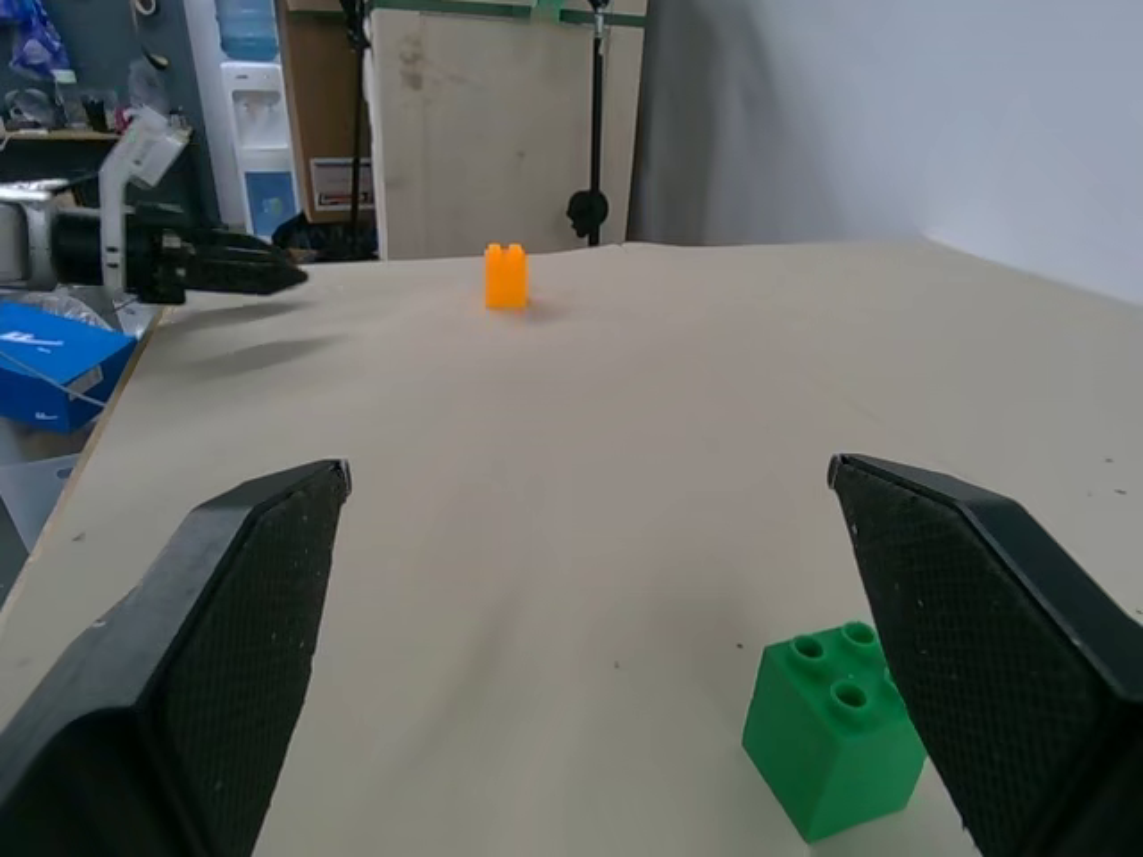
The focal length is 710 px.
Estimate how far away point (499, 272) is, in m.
0.519
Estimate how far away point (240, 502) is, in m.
0.077
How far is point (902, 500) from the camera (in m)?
0.084
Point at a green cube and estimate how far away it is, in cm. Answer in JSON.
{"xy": [831, 740], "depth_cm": 15.5}
